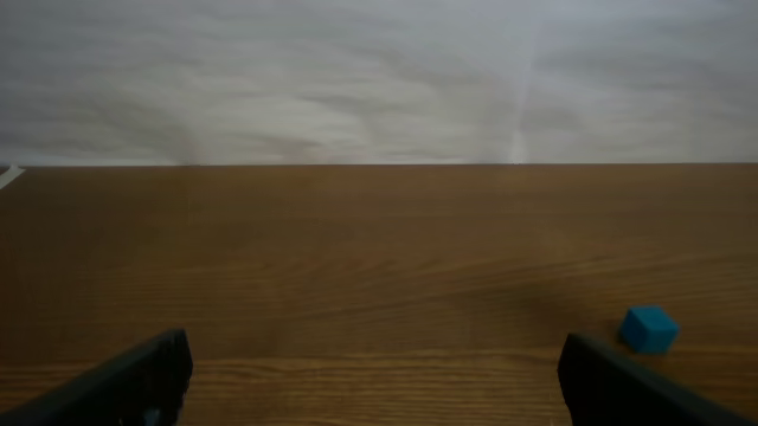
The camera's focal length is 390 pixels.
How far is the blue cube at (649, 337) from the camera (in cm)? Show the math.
Physical size ≈ 3.8 cm
Endpoints: (649, 307), (649, 354)
Size in pixels = 354 − 307 = 47 px
Depth = focal length × physical size / size in pixels = 390 × 3.8 / 47 = 31.5 cm
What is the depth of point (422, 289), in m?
0.378
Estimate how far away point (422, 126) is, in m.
0.617
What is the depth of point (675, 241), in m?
0.454
